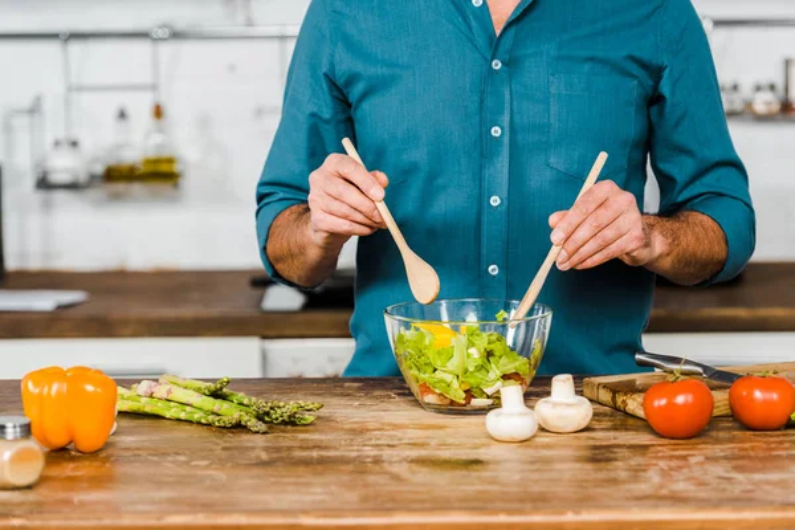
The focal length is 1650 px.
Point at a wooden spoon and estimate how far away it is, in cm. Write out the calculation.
Pixel: (553, 251)
Edge pixels: (514, 326), (604, 153)
Size in the image = sqrt((604 - 514)^2 + (326 - 153)^2) = 195 px
True size: about 22.4 cm
Depth = focal length * true size / size in the image = 1650 * 22.4 / 195 = 189.5 cm
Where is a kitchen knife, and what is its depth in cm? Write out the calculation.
Pixel: (684, 367)
Edge pixels: (635, 355), (741, 376)
Size in the image = sqrt((741 - 635)^2 + (376 - 355)^2) = 108 px
True size: about 12.8 cm
Depth = focal length * true size / size in the image = 1650 * 12.8 / 108 = 195.6 cm
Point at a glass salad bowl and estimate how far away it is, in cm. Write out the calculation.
Pixel: (465, 350)
Edge pixels: (394, 353), (545, 346)
Size in the image = sqrt((545 - 394)^2 + (353 - 346)^2) = 151 px
True size: about 16.9 cm
Depth = focal length * true size / size in the image = 1650 * 16.9 / 151 = 184.7 cm
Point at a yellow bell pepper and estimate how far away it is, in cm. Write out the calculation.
Pixel: (70, 407)
Edge pixels: (23, 391), (114, 422)
Size in the image = sqrt((114 - 23)^2 + (422 - 391)^2) = 96 px
True size: about 10.1 cm
Depth = focal length * true size / size in the image = 1650 * 10.1 / 96 = 173.6 cm
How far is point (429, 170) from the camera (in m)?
2.154
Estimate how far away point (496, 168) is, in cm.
213.6
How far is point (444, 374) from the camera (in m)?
1.827
